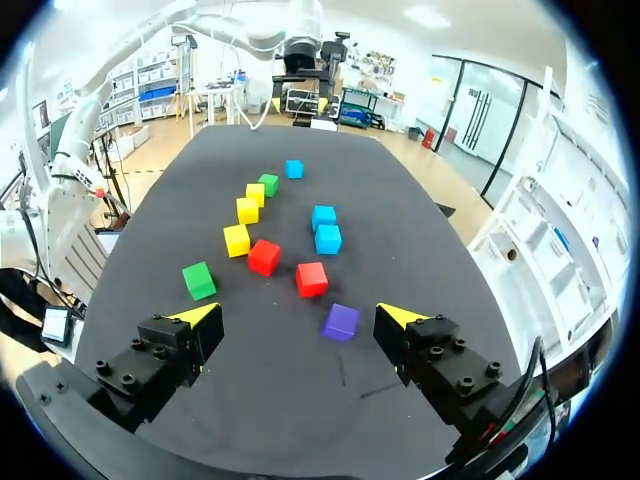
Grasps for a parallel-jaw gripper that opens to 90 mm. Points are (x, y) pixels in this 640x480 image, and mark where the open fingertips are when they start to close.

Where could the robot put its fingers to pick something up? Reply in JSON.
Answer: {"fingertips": [[183, 293], [220, 278]]}

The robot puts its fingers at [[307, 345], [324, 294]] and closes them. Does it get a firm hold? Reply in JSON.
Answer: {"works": false, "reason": "slips"}

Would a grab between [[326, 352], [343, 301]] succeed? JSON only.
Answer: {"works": true}

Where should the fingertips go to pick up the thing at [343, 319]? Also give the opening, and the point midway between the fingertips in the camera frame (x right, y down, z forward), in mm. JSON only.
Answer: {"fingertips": [[315, 320], [359, 332]], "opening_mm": 52, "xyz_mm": [34, 104, 217]}

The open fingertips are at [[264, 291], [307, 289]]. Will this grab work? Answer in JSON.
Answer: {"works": false, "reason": "finger_hits_object"}

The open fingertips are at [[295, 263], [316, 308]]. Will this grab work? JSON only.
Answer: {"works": true}

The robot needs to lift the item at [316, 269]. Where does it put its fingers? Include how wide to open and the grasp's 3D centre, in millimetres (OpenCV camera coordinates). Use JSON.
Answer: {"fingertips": [[288, 286], [329, 281]], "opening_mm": 52, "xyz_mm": [4, 62, 254]}

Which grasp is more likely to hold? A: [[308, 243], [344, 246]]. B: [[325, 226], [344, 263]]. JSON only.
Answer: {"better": "A", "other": "blocked"}

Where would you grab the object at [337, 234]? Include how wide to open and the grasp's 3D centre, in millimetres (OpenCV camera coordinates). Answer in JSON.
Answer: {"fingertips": [[308, 243], [343, 244]], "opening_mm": 52, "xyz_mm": [28, 16, 307]}

